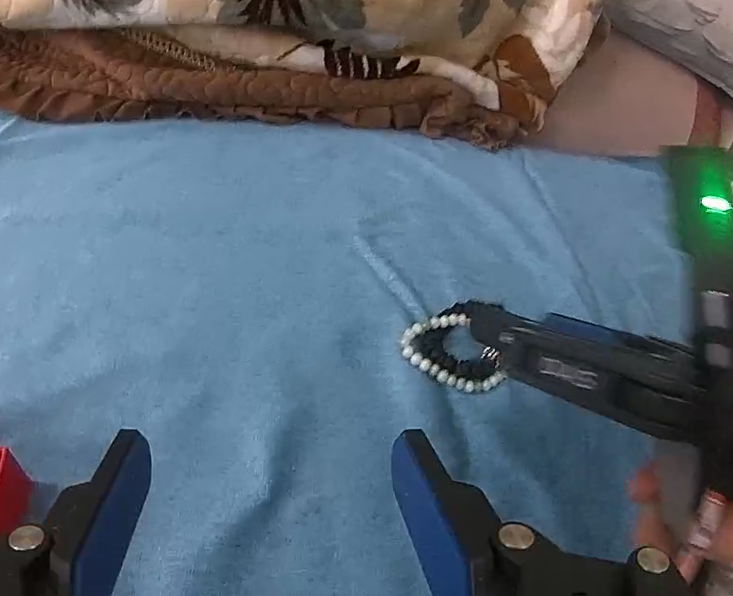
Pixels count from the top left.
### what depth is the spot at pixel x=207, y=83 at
14.4 in

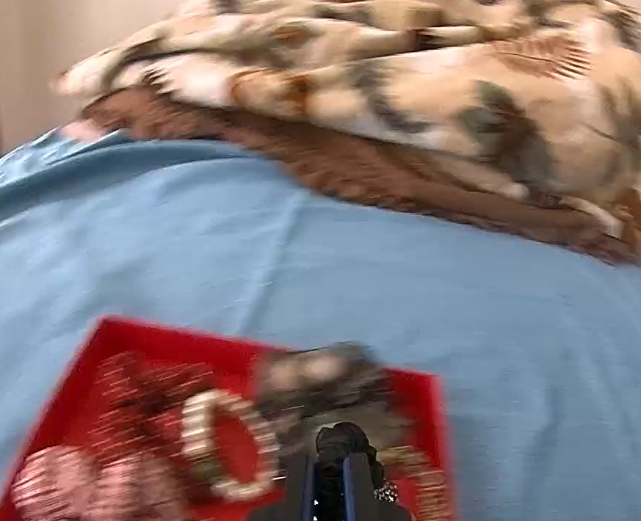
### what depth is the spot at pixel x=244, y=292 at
15.0 in

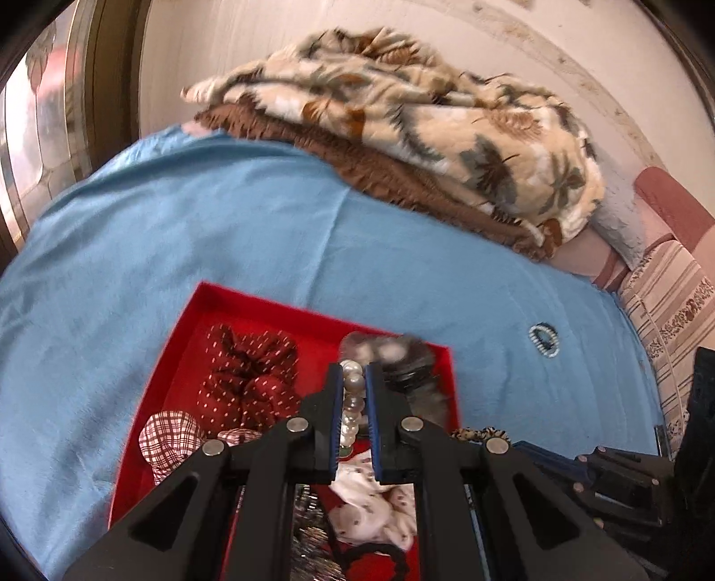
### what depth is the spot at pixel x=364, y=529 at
4.6 in

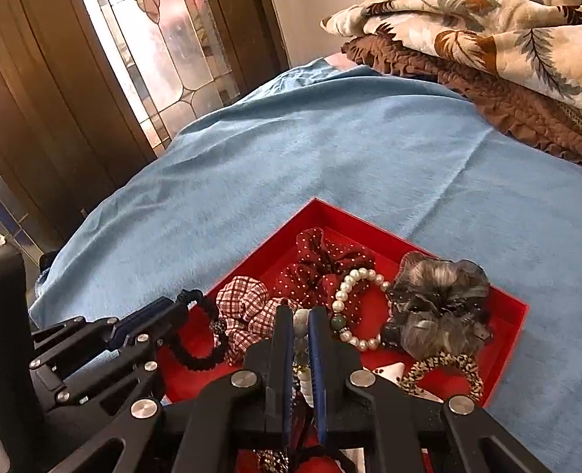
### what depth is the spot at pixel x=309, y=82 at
23.4 in

